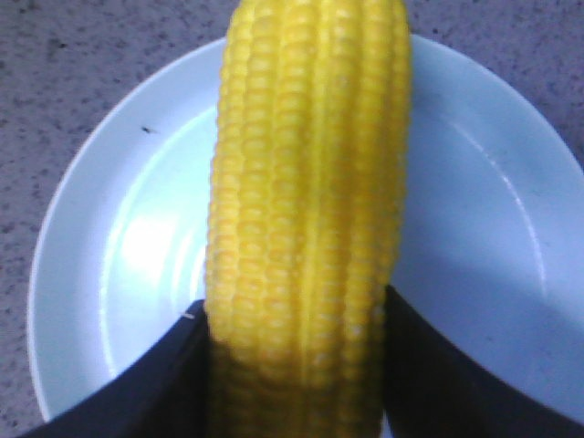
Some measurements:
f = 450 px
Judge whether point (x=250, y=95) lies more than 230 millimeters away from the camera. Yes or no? No
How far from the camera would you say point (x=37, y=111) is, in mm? About 173 millimeters
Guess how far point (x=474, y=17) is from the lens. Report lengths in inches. About 6.4 inches
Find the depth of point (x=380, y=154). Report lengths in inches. About 4.0 inches
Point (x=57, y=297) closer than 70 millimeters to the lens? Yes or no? No
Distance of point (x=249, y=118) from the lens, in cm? About 10.0 centimeters
